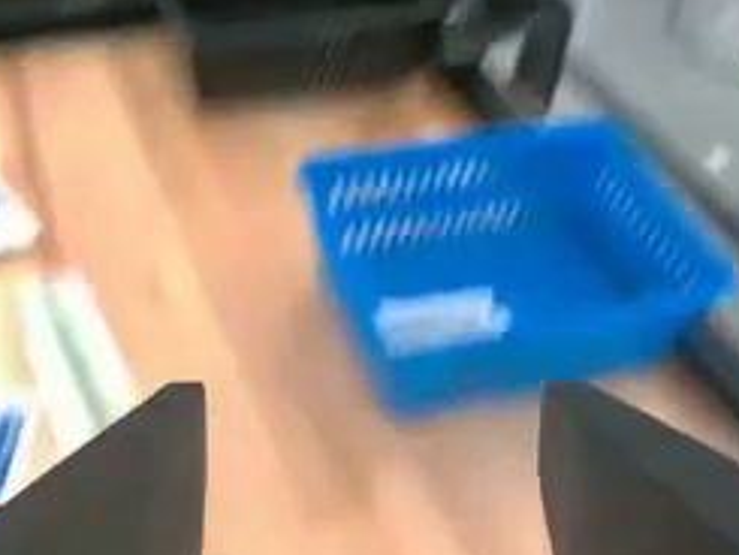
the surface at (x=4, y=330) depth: 39.7cm
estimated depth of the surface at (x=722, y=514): 7.5cm
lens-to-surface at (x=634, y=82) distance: 217.3cm
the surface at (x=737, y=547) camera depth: 7.1cm
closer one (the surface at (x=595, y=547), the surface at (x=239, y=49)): the surface at (x=595, y=547)
